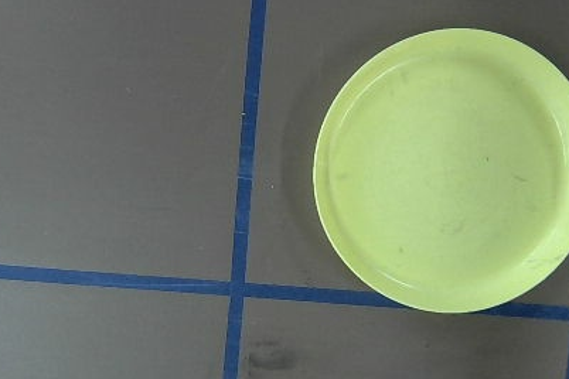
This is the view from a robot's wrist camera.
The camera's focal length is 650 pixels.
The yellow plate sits 442 mm from the camera.
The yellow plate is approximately 187 mm in width.
